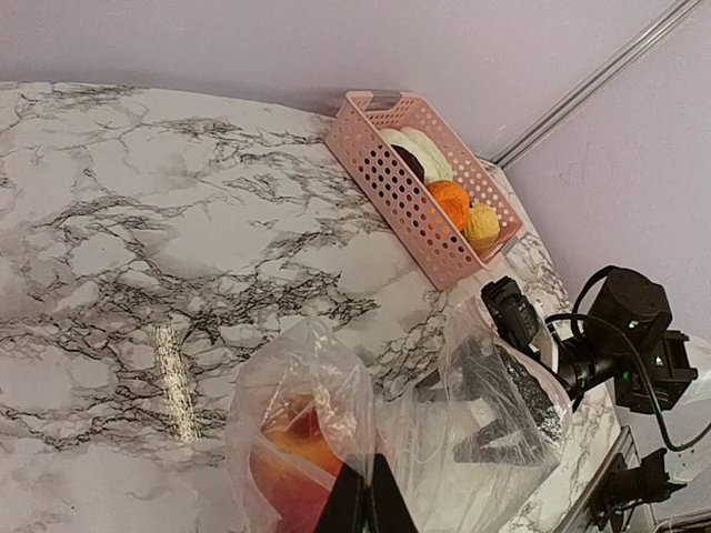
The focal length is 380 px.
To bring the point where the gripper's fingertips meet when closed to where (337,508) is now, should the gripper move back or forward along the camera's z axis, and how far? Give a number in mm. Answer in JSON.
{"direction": "back", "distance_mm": 27}

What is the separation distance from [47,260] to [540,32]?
0.78 m

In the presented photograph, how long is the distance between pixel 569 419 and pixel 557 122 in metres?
0.78

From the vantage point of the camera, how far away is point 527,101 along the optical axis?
0.71 metres

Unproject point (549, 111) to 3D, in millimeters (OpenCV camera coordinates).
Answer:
(447, -388, 764)

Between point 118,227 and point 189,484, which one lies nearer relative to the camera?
point 189,484

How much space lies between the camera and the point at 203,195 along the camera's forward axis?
0.36 m

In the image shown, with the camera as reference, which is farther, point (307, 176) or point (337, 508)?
point (307, 176)

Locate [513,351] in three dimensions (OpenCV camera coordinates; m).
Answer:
(0.116, 0.059, 0.267)

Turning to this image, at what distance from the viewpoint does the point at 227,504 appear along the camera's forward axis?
0.770ft

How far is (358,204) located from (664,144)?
684mm

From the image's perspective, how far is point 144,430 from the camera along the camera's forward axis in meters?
0.23

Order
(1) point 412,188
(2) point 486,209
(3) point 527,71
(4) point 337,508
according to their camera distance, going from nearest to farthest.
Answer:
(4) point 337,508 → (1) point 412,188 → (2) point 486,209 → (3) point 527,71

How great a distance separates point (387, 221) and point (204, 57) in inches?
12.84

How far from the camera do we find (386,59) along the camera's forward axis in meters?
0.50

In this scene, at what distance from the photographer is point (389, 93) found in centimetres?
52.3

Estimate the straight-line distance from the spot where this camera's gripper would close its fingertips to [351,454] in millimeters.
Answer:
11

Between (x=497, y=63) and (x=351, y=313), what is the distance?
529 millimetres

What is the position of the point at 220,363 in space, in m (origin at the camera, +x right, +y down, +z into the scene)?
(-0.118, 0.074, 0.290)

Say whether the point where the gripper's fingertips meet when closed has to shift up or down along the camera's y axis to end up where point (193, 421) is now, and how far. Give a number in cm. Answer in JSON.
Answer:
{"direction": "down", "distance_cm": 6.1}

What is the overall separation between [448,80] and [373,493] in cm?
66.1

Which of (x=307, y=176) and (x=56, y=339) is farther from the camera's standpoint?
(x=307, y=176)

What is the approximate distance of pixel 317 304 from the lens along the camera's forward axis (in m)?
0.37

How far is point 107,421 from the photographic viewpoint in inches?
8.48

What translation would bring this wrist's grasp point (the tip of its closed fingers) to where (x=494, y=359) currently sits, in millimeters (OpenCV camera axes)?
(100, 12, 177)

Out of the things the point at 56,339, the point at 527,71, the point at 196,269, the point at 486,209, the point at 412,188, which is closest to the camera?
the point at 56,339

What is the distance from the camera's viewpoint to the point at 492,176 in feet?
2.72
